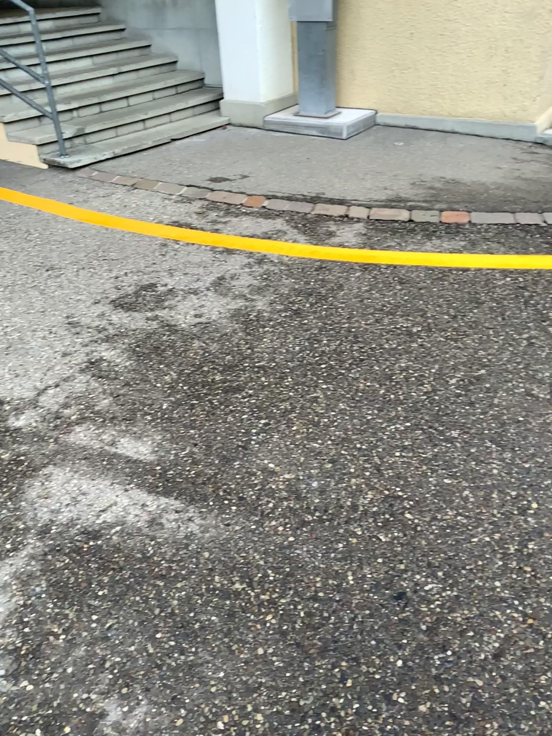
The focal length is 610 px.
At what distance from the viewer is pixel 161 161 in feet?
15.9

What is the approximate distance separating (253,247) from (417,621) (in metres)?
2.38

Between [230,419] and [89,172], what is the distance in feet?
10.4

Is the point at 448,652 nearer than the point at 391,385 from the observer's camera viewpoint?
Yes

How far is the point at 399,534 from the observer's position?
1774 millimetres

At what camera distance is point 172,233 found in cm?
364

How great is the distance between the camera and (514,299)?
9.56 ft

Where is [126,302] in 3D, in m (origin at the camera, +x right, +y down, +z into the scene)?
(-0.72, -0.28, 2.97)

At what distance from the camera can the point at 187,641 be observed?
60.1 inches

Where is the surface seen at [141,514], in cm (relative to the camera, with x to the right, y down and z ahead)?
(-41, 47, 187)

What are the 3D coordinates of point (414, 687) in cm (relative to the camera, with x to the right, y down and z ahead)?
(32, 76, 141)

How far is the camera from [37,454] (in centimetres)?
210

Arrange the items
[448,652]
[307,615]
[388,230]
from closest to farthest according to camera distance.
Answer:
[448,652] → [307,615] → [388,230]

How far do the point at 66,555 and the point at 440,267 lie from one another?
2.32 meters

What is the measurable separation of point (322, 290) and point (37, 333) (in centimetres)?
136

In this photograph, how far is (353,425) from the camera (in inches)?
86.0

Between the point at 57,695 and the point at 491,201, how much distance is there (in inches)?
143

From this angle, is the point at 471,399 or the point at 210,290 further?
the point at 210,290

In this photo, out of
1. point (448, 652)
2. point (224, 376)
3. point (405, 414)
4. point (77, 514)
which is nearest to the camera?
point (448, 652)

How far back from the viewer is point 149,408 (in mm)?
2287

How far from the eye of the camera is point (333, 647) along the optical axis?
59.1 inches

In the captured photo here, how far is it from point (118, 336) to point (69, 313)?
0.35 meters

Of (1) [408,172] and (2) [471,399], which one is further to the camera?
(1) [408,172]
